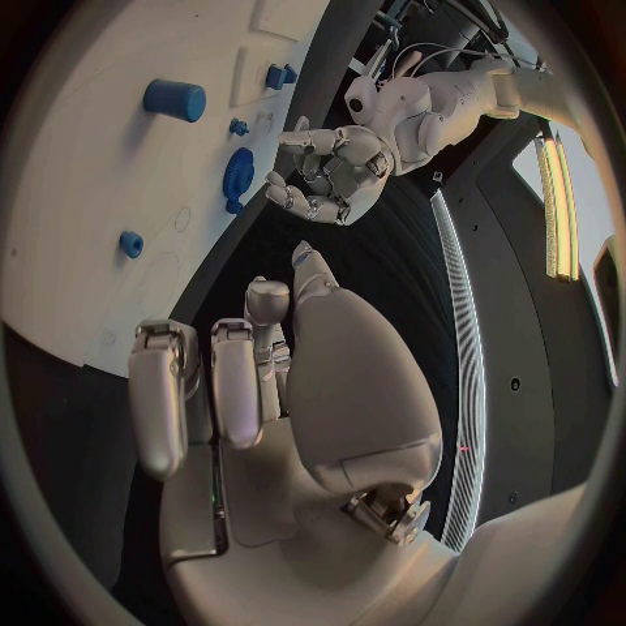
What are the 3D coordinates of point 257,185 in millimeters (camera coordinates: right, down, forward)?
(-100, -199, 302)

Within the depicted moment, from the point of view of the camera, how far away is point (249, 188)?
0.274 metres

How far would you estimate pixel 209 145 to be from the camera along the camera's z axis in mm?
127

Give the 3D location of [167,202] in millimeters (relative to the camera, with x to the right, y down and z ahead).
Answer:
(-124, -77, 114)

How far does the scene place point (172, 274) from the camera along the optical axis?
16.8cm

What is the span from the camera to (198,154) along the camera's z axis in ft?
0.395

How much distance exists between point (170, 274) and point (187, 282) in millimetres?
47

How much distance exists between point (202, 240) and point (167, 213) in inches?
3.49

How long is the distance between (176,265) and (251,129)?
0.169 m

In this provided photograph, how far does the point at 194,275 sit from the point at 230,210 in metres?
0.094

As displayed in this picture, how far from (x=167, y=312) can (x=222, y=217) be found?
134mm

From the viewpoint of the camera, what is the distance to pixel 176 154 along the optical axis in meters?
0.096

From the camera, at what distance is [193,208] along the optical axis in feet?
0.509

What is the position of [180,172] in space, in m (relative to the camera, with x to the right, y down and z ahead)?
(-0.113, -0.099, 0.111)

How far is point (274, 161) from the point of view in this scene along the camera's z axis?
31.6 cm

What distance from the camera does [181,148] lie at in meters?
0.097

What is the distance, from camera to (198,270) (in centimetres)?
23.5
